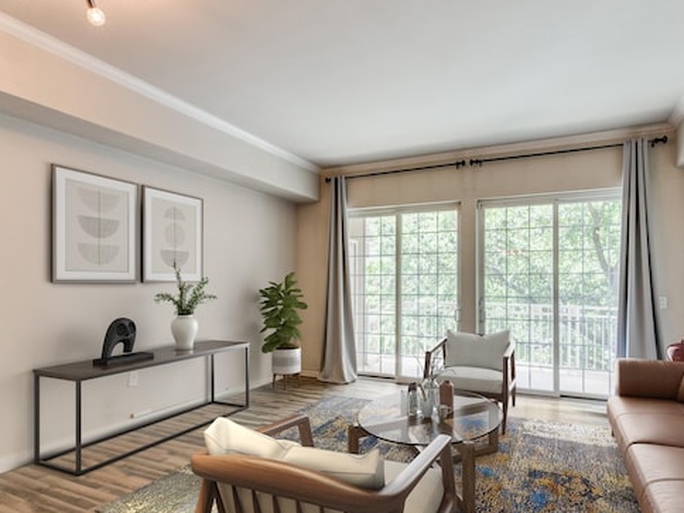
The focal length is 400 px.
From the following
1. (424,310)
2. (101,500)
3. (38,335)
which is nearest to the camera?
(101,500)

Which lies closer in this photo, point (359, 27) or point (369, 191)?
point (359, 27)

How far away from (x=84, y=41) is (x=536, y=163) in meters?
4.08

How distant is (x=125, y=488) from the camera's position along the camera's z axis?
2.57 m

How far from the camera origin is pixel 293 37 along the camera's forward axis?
104 inches

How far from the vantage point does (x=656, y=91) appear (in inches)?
122

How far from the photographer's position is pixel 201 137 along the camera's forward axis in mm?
3880

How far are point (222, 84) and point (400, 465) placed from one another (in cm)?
297

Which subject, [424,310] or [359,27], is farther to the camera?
[424,310]

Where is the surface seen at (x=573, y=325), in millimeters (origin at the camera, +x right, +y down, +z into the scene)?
(2507, 751, 4139)

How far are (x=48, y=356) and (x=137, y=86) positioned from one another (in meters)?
2.14

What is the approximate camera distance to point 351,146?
4.68 meters

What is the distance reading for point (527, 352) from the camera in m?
4.33

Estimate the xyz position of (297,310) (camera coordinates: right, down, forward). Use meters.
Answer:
(-0.59, 0.75, 5.60)

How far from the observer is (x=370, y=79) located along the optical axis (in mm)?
3129

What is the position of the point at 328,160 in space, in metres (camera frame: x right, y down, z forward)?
(-0.15, -1.21, 5.24)

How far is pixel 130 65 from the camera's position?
307 cm

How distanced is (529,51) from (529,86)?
0.52 metres

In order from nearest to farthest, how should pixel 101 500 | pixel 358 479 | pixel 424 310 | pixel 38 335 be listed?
pixel 358 479 < pixel 101 500 < pixel 38 335 < pixel 424 310

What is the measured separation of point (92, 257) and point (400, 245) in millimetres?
3256

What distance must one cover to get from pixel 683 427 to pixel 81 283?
14.1ft

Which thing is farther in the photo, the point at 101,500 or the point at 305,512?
the point at 101,500

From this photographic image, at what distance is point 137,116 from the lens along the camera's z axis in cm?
334
